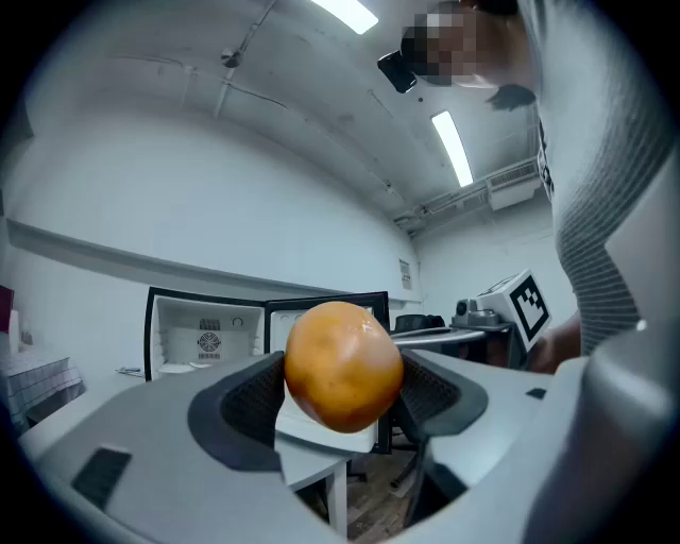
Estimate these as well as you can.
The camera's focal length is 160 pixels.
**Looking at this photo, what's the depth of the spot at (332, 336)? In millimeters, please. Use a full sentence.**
The camera is separated from the spot at (332, 336) by 70 mm.

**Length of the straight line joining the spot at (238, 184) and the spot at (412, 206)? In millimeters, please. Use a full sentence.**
A string stretched from the spot at (238, 184) to the spot at (412, 206) would measure 2690 mm.

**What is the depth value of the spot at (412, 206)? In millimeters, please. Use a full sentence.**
The distance from the camera to the spot at (412, 206) is 2651 mm.

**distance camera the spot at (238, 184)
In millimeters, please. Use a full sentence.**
The estimated depth of the spot at (238, 184) from the camera is 1133 mm.

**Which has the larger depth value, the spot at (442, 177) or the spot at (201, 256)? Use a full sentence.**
Between the spot at (201, 256) and the spot at (442, 177), the one that lies farther from the camera is the spot at (442, 177).

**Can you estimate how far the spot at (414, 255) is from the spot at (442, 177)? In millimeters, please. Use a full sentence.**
Going straight from the spot at (442, 177) to the spot at (414, 255) covers 1554 mm.

